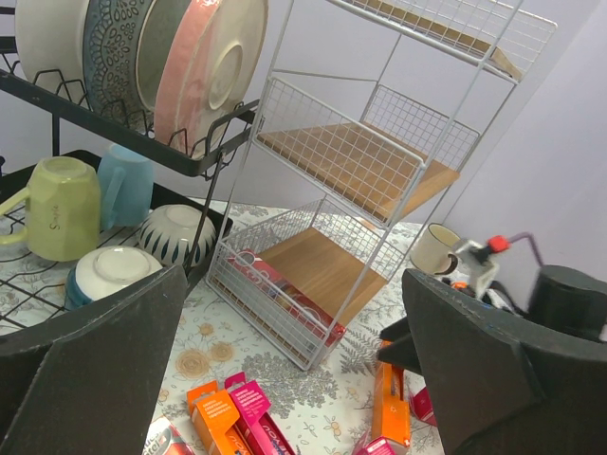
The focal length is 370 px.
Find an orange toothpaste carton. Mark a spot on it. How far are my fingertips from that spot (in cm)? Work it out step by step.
Where the fingertips would meet: at (292, 276), depth ≈ 14.9 cm
Orange toothpaste carton: at (213, 411), depth ≈ 37.2 cm
Ahead = object depth − fingertip depth = 37.2 − 14.9 = 22.3 cm
Right of the fingertips ≈ -8.1 cm
Down from the fingertips ≈ 16.4 cm
Straight-line distance = √(ahead² + right² + down²) = √(22.3² + (-8.1)² + 16.4²) = 28.8 cm
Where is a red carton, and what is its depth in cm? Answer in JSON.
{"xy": [264, 438], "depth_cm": 36.7}
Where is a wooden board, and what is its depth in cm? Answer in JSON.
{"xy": [321, 269], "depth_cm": 66.9}
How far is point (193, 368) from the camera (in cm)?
43.9
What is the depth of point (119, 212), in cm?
53.1
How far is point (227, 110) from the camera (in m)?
0.441
